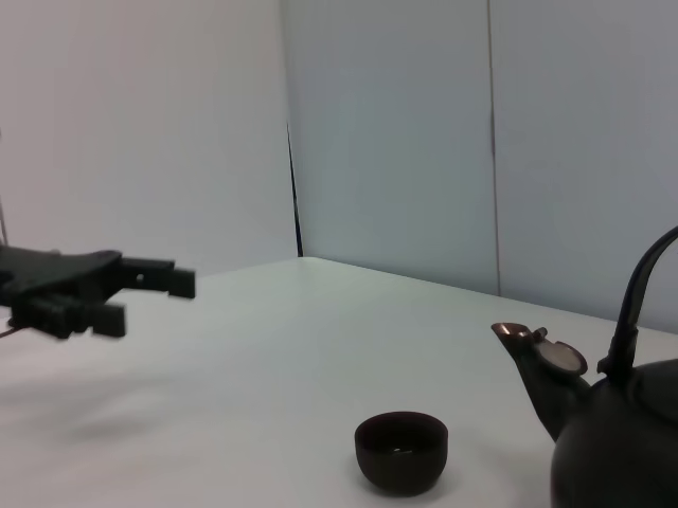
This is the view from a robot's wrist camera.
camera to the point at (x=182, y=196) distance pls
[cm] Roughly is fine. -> Approximately 89 cm
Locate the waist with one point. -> I can't tell, because I don't see any waist.
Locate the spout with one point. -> (x=535, y=355)
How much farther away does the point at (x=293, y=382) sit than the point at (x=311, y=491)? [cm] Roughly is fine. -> Approximately 15 cm
